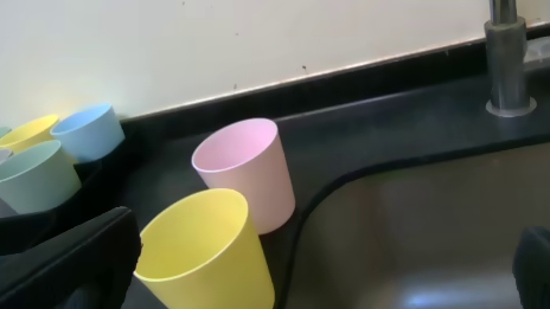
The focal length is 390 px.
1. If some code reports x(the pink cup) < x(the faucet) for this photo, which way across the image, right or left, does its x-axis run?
right
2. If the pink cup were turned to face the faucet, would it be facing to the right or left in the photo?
right
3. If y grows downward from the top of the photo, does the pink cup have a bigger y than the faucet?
yes
